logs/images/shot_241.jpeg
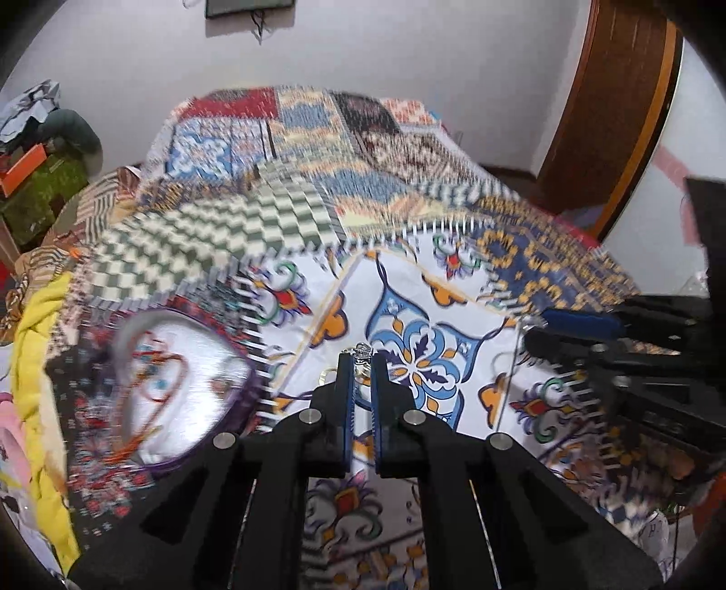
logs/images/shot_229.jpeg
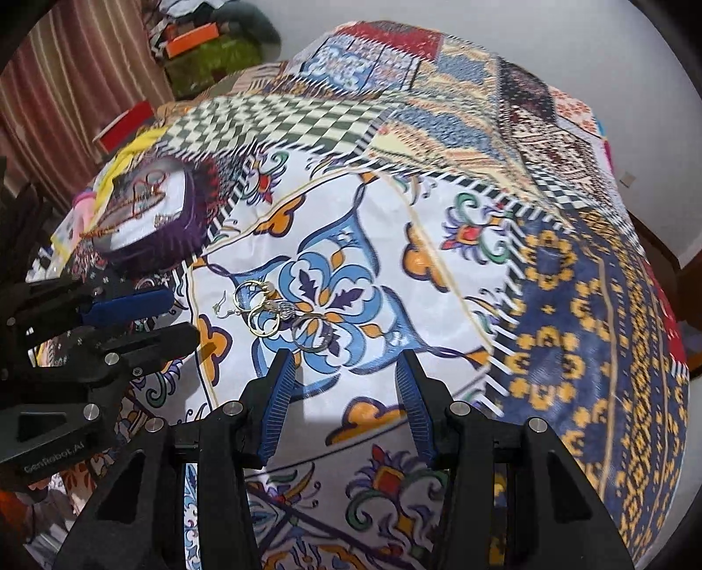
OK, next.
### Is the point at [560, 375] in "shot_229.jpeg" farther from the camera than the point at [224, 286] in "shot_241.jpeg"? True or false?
False.

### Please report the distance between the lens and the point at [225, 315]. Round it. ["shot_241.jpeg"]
18 centimetres.

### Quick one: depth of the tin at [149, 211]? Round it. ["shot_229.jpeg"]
16 centimetres.

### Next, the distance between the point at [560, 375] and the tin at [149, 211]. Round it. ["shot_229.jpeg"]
27 centimetres.

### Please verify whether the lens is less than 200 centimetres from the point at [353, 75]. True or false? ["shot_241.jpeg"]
True.

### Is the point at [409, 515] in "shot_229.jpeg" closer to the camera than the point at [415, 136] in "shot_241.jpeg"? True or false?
True.

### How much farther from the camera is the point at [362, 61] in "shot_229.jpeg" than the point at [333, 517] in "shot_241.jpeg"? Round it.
30 centimetres.

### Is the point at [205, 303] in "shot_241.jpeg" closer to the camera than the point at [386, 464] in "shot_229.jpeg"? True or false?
False.

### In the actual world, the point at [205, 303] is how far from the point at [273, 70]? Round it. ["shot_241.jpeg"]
135 centimetres.

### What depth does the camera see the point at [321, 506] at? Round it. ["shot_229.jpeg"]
9 centimetres.

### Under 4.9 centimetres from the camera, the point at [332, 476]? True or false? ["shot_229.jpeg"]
False.

